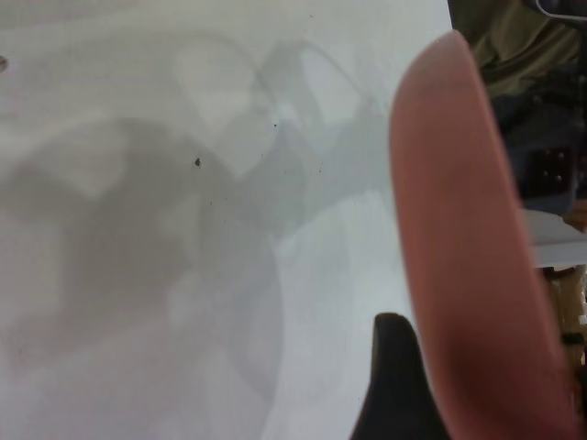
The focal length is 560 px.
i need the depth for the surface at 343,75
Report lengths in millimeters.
From the look of it, the surface at 343,75 is 457 mm from the camera.
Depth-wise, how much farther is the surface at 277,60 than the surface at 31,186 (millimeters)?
The additional distance from the camera to the surface at 277,60, beyond the surface at 31,186, is 148 mm.
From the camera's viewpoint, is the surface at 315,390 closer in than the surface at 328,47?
Yes.
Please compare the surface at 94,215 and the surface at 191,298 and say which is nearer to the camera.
Of the surface at 94,215 and the surface at 191,298, the camera is closer to the surface at 94,215.
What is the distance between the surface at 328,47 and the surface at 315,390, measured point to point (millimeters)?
The Euclidean distance from the surface at 328,47 to the surface at 315,390 measures 260 mm.
